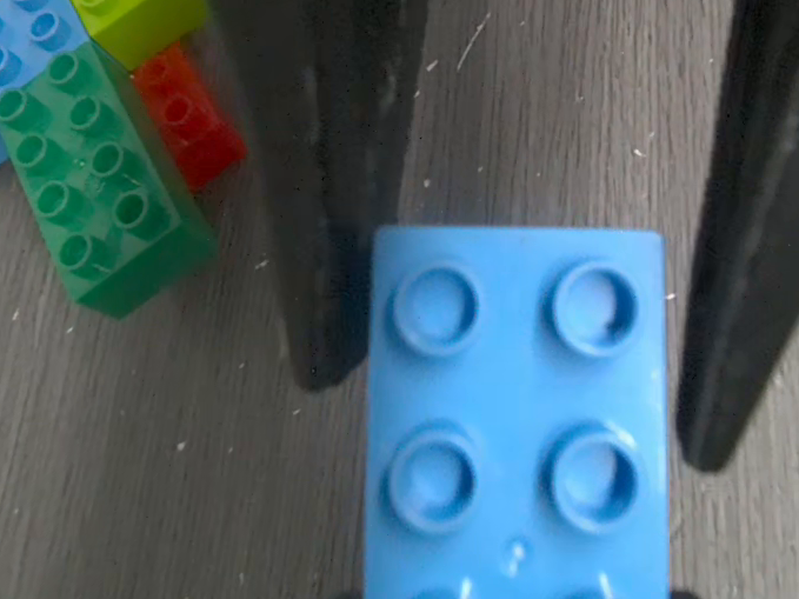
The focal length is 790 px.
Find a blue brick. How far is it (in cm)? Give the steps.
Pixel: (517, 477)
Edge pixels: (365, 566), (666, 571)
Size in the image = sqrt((666 - 365)^2 + (571 - 566)^2) = 301 px
Physical size ≈ 3.1 cm
Distance from the camera = focal length * physical size / size in the image = 790 * 3.1 / 301 = 8.1 cm
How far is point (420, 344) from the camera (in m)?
0.082
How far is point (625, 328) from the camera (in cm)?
8.3
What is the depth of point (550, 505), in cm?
8.1
